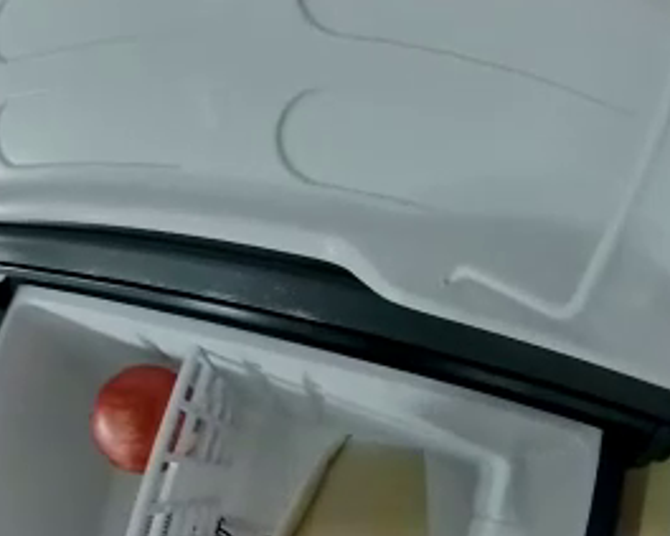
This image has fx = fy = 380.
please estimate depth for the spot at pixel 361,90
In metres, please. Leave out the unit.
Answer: 0.150
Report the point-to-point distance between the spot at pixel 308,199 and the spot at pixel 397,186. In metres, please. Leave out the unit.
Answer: 0.036
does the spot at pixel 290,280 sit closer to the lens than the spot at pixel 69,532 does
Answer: Yes.
